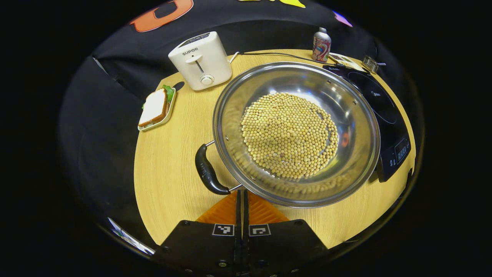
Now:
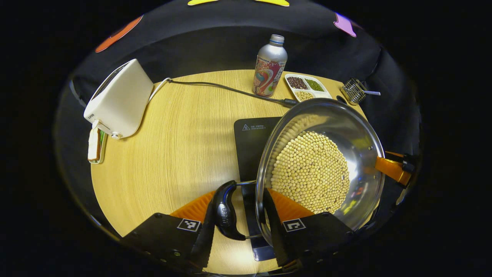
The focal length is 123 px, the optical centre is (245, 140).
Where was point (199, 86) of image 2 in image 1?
[272, 55]
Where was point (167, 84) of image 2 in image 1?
[240, 55]
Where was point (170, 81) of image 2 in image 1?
[242, 54]
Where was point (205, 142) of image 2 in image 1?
hidden
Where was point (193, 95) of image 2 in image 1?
[273, 59]
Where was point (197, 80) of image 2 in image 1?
[268, 52]
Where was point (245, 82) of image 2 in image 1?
[304, 55]
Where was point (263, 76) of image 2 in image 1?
[322, 48]
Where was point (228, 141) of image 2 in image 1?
hidden
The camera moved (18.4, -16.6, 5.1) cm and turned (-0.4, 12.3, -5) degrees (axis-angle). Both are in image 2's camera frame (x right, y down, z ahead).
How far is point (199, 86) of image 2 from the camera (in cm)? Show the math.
Match in image 1: (272, 55)
Lens distortion: too large to triangulate
Estimated depth ≈ 29.5 cm
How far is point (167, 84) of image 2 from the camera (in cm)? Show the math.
Match in image 1: (240, 55)
Lens distortion: too large to triangulate
Estimated depth ≈ 30.0 cm
